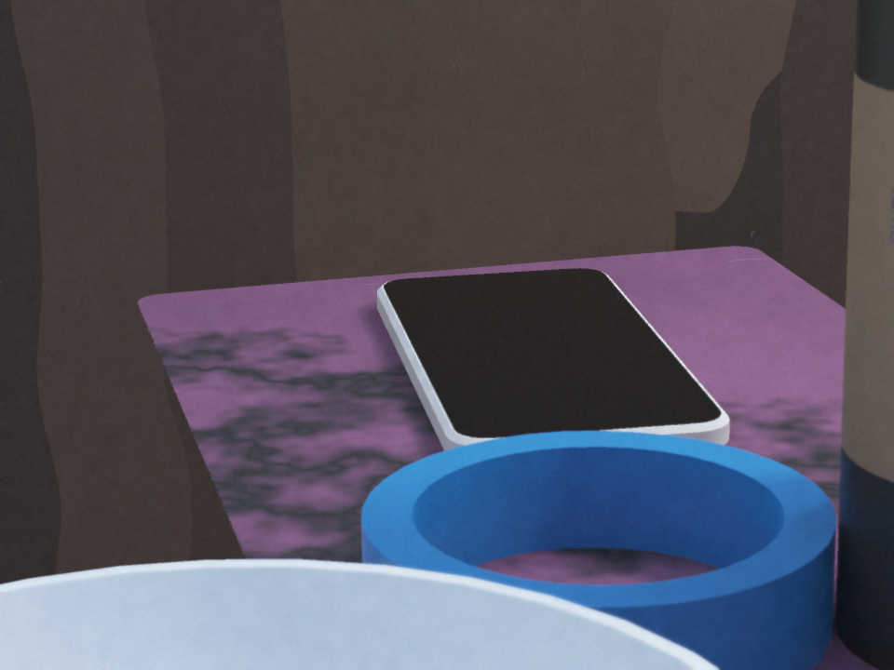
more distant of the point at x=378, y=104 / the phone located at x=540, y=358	The point at x=378, y=104.
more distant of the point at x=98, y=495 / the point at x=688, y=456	The point at x=98, y=495.
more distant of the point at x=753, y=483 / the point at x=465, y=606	The point at x=753, y=483.
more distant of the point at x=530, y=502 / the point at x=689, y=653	The point at x=530, y=502.
